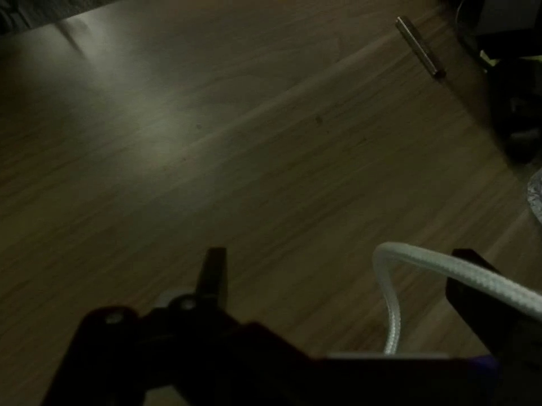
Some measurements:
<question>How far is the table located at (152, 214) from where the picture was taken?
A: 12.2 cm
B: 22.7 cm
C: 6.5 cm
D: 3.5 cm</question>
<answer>B: 22.7 cm</answer>
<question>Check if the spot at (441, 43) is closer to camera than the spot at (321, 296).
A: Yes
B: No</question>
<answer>B: No</answer>
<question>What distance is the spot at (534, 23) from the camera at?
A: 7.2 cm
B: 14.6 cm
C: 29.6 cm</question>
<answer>C: 29.6 cm</answer>
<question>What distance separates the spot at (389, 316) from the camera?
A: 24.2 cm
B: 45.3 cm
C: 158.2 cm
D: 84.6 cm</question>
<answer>A: 24.2 cm</answer>
